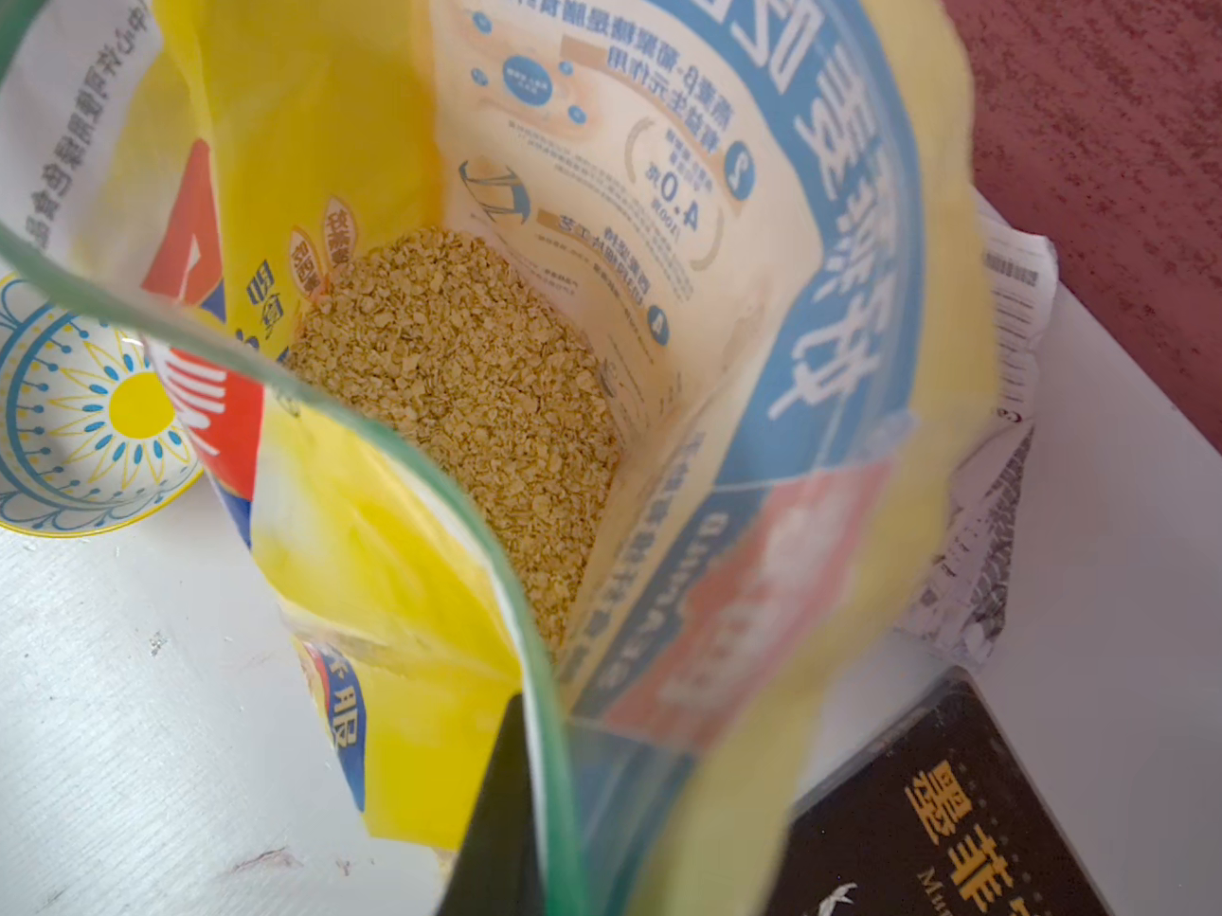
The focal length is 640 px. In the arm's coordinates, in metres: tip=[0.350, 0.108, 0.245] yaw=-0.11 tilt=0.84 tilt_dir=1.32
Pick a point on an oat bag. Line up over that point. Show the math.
Oat bag: at (226, 43)
Spot straight below the gripper: (546, 729)
Offset right in the image ≈ -0.071 m
Offset up in the image ≈ 0.125 m
Image right, in the arm's axes = (cos(yaw), sin(yaw)) = (cos(-0.11), sin(-0.11)) = (0.994, -0.110)
Image up, in the arm's axes = (-sin(yaw), cos(yaw)) = (0.110, 0.994)
Move = offset right × image right + offset up × image up = -0.071 × (0.994, -0.110) + 0.125 × (0.110, 0.994) = (-0.057, 0.132) m
Goal = tip + move = (0.350, 0.108) + (-0.057, 0.132) = (0.293, 0.240) m
Length of the move = √((-0.057)² + 0.132²) = 0.144 m
Lined up already (within 0.02 m)? 0.144 ≥ 0.02, so no
